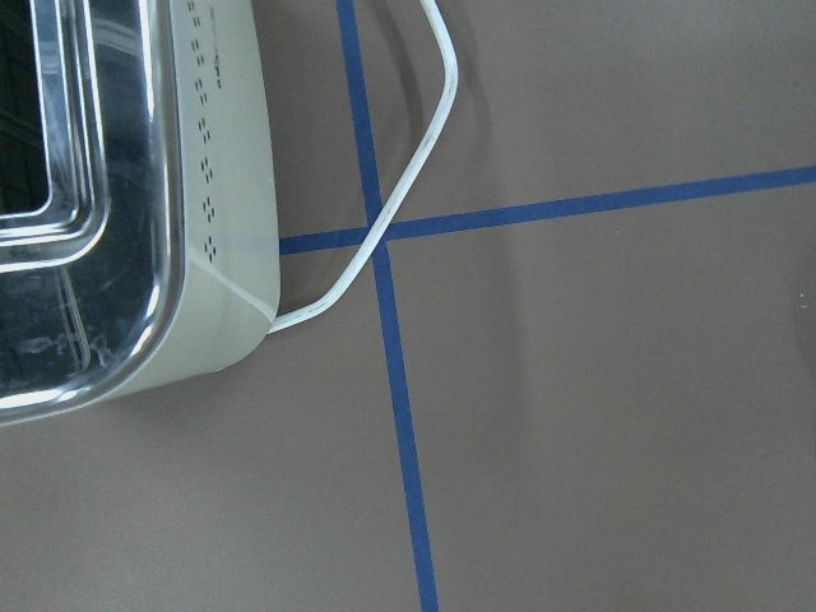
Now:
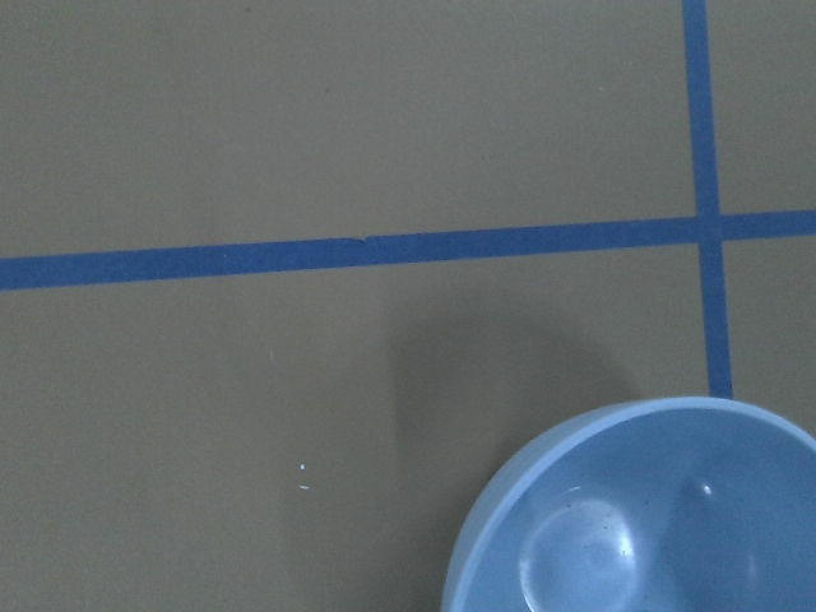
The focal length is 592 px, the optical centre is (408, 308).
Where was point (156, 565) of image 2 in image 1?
[724, 352]
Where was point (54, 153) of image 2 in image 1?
[659, 133]
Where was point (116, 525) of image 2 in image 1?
[703, 330]
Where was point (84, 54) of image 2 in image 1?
[670, 79]
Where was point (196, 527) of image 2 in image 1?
[744, 330]
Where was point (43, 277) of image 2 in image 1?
[659, 198]
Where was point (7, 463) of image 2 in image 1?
[647, 297]
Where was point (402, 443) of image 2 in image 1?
out of view
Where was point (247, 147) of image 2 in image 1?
[756, 120]
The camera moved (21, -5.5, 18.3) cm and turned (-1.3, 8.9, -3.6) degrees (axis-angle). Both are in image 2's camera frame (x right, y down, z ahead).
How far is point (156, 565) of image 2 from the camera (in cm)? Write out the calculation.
Match in image 1: (724, 352)
Lens distortion: small
With the camera's turn undone = (724, 352) rotated by (1.3, -8.9, 3.6) degrees = (611, 352)
Parallax in x = 611 - 156 = 455 px
Pixels from centre = 611 - 408 = 203 px
Depth = (focal length × move right - pixels from centre × move ahead) / parallax = (592 × 21 - 203 × 18.3) / 455 = (12432 - 3714.9) / 455 = 8717.1 / 455 = 19.2 cm
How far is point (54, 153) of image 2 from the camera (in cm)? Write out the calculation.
Match in image 1: (659, 133)
Lens distortion: small
With the camera's turn undone = (659, 133) rotated by (1.3, -8.9, 3.6) degrees = (568, 140)
Parallax in x = 568 - 54 = 514 px
Pixels from centre = 568 - 408 = 160 px
Depth = (focal length × move right - pixels from centre × move ahead) / parallax = (592 × 21 - 160 × 18.3) / 514 = (12432 - 2928) / 514 = 9504 / 514 = 18.5 cm
